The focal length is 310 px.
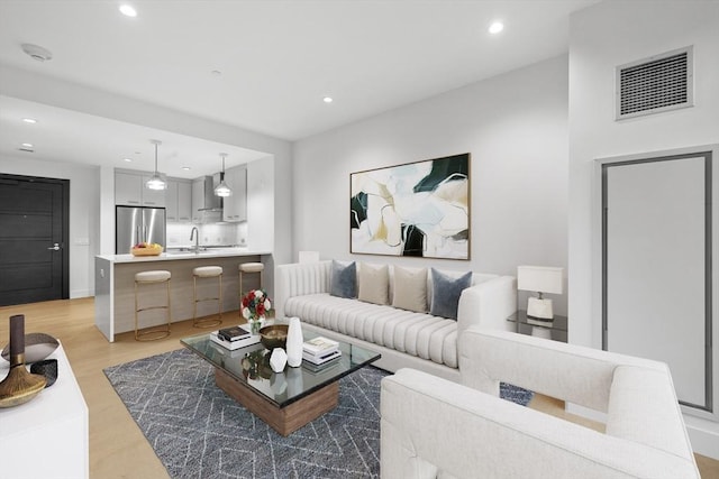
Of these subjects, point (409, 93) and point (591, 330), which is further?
point (409, 93)

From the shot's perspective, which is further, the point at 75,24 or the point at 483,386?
the point at 75,24

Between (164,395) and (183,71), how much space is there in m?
2.83

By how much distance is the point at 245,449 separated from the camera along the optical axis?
70.9 inches

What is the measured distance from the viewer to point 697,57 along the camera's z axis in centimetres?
181

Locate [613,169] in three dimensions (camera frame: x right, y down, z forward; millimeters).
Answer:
(1660, -454, 2049)

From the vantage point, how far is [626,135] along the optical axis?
2016mm

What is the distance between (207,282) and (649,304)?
16.4 ft

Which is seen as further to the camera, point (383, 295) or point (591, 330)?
point (383, 295)

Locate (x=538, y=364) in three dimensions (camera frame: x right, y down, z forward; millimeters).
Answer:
(731, 508, 1280)

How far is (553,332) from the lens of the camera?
2.50 meters

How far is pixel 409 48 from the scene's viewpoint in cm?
262

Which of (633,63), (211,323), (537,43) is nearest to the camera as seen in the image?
(633,63)

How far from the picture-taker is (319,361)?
2.11m

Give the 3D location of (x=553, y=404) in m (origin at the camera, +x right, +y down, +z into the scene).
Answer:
(1.42, 1.21, 2.29)

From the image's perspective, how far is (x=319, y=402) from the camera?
2105 mm

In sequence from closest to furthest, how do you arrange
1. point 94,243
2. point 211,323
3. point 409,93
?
point 409,93 → point 211,323 → point 94,243

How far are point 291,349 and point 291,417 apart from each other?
40 cm

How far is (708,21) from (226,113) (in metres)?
4.30

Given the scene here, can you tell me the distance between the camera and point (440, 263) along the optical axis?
345 centimetres

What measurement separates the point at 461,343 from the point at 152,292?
4.27 m

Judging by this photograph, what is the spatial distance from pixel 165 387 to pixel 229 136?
3.27 m

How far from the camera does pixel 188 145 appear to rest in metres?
4.44
